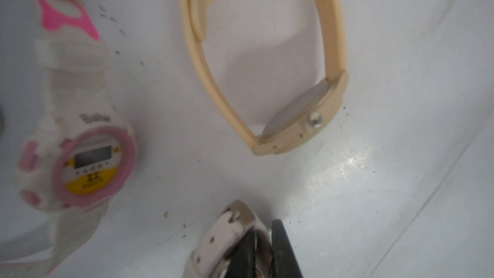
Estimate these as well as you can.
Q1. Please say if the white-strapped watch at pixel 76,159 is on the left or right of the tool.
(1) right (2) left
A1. (2) left

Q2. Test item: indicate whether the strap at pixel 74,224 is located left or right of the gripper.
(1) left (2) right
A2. (1) left

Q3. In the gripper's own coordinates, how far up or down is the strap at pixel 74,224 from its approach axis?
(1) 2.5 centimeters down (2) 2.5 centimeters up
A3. (2) 2.5 centimeters up

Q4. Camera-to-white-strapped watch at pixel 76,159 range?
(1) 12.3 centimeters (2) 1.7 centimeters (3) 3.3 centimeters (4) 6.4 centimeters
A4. (4) 6.4 centimeters

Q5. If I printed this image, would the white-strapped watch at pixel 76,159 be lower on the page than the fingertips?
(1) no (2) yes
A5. (1) no

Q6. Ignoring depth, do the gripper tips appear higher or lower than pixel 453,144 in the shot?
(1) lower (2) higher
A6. (1) lower

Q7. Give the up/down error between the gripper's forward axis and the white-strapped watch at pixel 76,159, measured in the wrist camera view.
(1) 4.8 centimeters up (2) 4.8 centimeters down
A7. (1) 4.8 centimeters up

